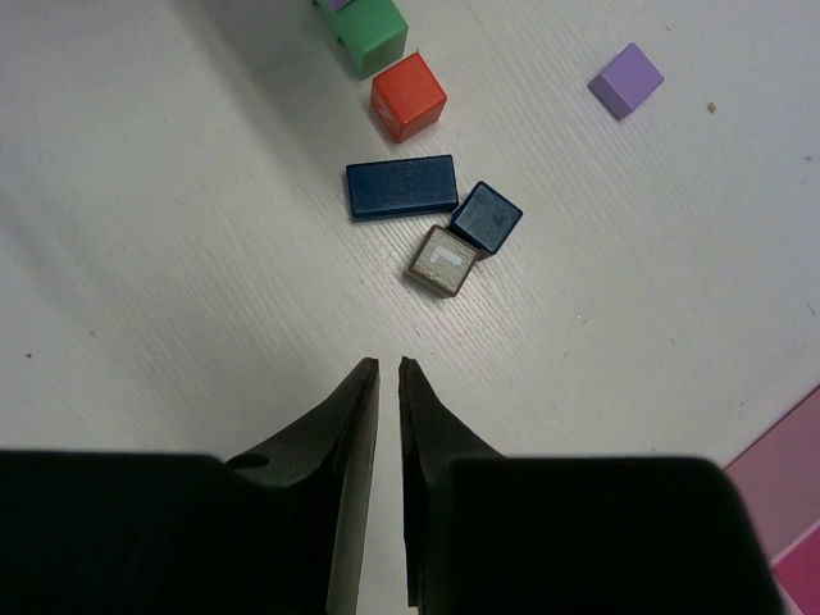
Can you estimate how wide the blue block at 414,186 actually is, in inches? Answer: 1.2 inches
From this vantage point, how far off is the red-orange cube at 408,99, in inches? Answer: 10.3 inches
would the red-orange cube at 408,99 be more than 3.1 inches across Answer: nope
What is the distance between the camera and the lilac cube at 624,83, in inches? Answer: 11.4 inches
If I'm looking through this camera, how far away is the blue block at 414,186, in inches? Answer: 10.9 inches
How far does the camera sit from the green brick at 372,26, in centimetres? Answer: 25.9 centimetres
